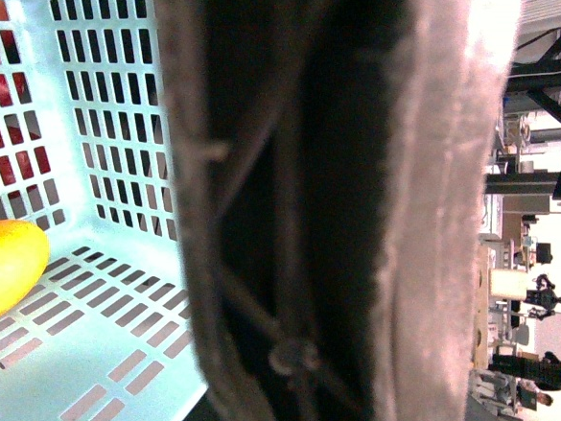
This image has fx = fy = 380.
How far away from the viewer does point (x=36, y=408) sit?
1. 21 cm
2. 41 cm
1
depth of point (x=83, y=81)
1. 58 cm
2. 7 cm
3. 29 cm
4. 14 cm
3
Can you estimate how far point (x=56, y=235) is from point (x=30, y=191)?
1. 9 cm
2. 4 cm
2
What's the distance from my viewpoint to point (x=139, y=164)?
1. 30 cm
2. 49 cm
1
Depth to point (x=57, y=202), please.
1. 32 cm
2. 46 cm
3. 15 cm
4. 22 cm
1
What's the depth of point (x=30, y=191) in this frame?
1. 30 cm
2. 46 cm
1
Which one's nearer, point (x=131, y=323) or point (x=56, y=235)?
1. point (x=56, y=235)
2. point (x=131, y=323)
2
